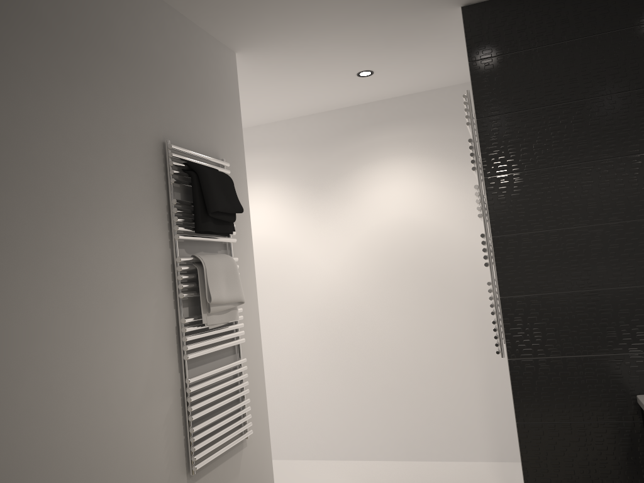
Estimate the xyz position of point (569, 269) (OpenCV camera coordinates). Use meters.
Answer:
(1.09, 0.20, 2.46)

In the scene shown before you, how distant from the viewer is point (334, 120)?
4.14m

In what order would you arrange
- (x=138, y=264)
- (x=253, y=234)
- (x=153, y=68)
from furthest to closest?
(x=253, y=234) > (x=153, y=68) > (x=138, y=264)

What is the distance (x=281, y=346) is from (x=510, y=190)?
89.1 inches

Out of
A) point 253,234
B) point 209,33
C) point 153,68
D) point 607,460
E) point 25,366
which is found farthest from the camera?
point 253,234

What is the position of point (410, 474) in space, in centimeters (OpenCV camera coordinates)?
(57, 161, 357)

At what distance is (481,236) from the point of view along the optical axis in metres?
2.65

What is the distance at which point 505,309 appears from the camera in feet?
8.34

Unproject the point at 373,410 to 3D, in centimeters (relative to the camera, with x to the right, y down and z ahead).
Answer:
(36, 132, 392)

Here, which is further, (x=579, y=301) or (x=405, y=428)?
(x=405, y=428)

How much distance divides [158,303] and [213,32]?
1.38 meters

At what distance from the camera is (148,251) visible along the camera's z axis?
6.71ft

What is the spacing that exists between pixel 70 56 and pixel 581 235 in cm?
214

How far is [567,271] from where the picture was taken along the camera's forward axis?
2.46 m

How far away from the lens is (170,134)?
2285 mm

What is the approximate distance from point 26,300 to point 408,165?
287 centimetres

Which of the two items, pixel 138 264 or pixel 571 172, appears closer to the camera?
pixel 138 264

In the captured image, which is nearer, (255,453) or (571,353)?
(571,353)

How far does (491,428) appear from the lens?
3.65 m

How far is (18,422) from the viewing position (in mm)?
1447

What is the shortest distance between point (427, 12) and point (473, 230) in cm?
158

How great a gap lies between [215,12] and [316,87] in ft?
3.94

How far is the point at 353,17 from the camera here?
8.84ft
